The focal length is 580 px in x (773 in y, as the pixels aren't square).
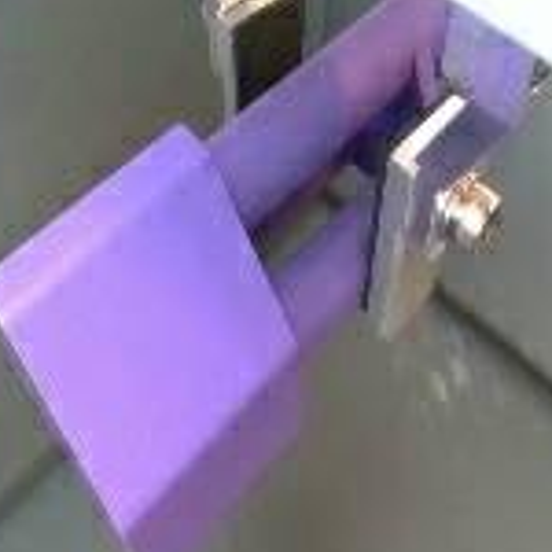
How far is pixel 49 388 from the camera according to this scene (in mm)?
102

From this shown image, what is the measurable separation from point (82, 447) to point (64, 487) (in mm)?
226

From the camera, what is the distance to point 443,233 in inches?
4.70

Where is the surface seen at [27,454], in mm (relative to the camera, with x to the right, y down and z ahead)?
(-132, 71, 301)

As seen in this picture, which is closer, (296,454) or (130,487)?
(130,487)

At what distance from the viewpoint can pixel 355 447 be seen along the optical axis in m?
0.314

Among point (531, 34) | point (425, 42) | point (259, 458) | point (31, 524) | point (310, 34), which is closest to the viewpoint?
point (531, 34)

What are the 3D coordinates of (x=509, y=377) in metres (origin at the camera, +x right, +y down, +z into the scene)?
(0.138, 0.045, 0.334)

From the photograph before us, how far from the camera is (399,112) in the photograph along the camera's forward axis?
0.166 m

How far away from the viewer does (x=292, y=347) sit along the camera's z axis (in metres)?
0.122

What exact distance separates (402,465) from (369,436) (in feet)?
0.071

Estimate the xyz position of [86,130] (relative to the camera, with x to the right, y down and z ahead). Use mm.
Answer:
(-102, -58, 319)

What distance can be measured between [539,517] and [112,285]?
0.267 metres

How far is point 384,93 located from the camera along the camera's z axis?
0.484 feet

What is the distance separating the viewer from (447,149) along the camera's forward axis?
0.387 ft

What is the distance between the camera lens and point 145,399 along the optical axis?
0.108 metres

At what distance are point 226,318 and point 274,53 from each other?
6.5 centimetres

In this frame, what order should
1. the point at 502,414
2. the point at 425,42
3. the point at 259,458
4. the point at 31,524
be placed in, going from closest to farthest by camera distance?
1. the point at 259,458
2. the point at 425,42
3. the point at 31,524
4. the point at 502,414

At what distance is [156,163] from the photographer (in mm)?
116

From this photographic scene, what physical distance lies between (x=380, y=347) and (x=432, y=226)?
0.762ft

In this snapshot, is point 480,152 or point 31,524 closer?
point 480,152

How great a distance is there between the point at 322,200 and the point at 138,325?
306 mm

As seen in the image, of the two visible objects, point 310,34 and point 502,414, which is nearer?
point 502,414
